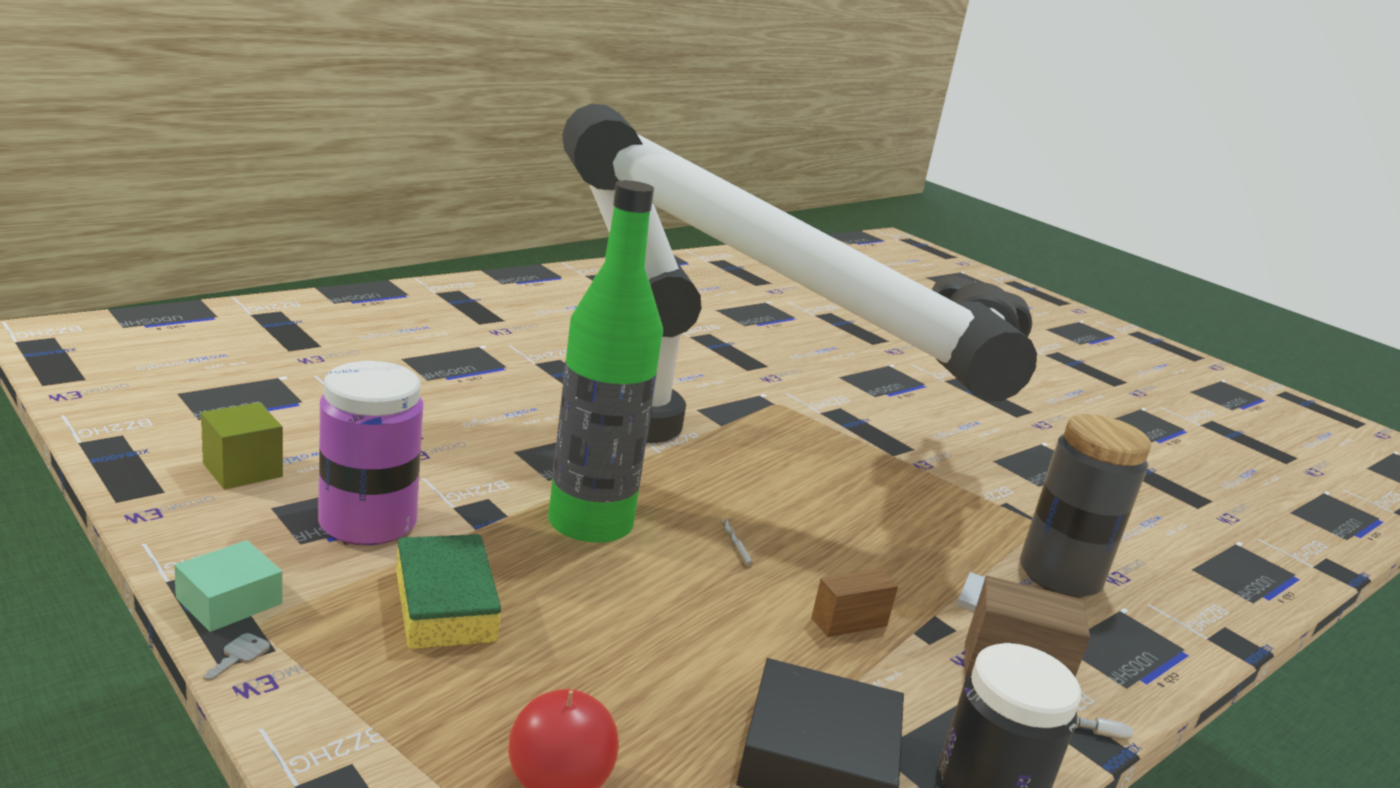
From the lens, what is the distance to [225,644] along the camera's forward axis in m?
0.747

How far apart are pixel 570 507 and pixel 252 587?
25.9cm

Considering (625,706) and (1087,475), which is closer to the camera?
(625,706)

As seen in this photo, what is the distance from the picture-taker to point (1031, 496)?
1.139 m

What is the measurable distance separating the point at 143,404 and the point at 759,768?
0.692 m

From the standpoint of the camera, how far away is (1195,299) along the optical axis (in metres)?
4.621

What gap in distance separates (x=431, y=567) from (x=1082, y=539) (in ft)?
1.786

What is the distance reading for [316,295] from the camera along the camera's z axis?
1333 millimetres

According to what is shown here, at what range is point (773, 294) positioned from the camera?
1.605 m

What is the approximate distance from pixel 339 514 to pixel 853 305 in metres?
0.457

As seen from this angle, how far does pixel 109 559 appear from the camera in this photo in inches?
32.55

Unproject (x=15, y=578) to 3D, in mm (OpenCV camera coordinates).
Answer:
(-1156, 311, 1845)

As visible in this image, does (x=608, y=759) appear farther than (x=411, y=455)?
No

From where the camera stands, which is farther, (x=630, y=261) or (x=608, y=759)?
(x=630, y=261)

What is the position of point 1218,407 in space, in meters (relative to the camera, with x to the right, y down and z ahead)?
(0.695, 0.018, 1.464)

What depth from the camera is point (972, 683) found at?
2.316 feet

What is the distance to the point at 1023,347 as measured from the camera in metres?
0.898
